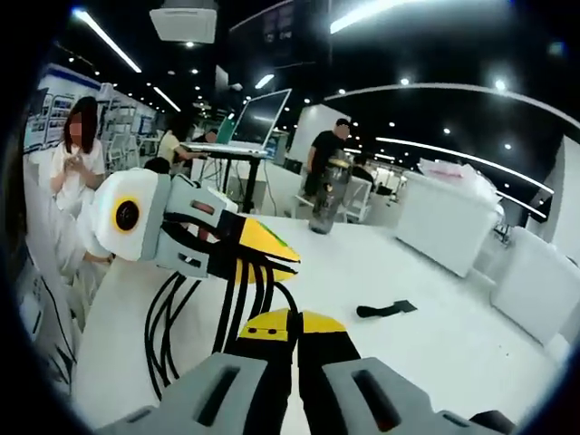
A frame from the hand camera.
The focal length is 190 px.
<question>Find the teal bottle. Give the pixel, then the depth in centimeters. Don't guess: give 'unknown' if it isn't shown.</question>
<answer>unknown</answer>
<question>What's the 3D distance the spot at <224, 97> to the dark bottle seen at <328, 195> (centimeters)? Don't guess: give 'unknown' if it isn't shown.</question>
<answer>Roughly 133.3 cm.</answer>
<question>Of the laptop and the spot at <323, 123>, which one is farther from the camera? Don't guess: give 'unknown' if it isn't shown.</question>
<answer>The spot at <323, 123>.</answer>
